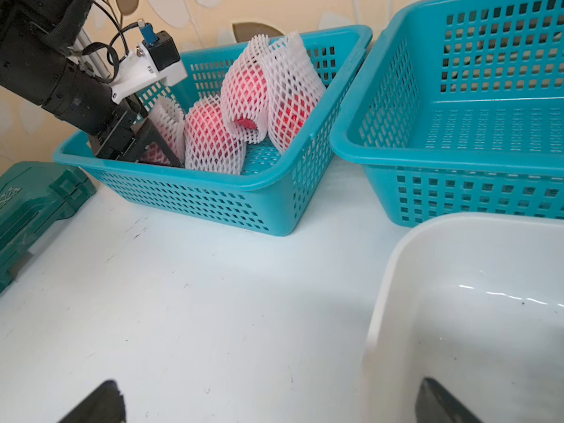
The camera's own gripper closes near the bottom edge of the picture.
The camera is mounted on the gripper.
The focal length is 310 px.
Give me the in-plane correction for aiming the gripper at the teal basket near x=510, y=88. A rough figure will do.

Right by 27cm, then up by 6cm

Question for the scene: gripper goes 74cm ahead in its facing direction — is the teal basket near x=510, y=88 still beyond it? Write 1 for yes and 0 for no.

0

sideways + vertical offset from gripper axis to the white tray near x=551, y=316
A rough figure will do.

Right by 19cm, then down by 6cm

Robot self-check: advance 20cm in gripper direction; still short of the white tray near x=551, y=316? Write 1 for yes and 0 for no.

0

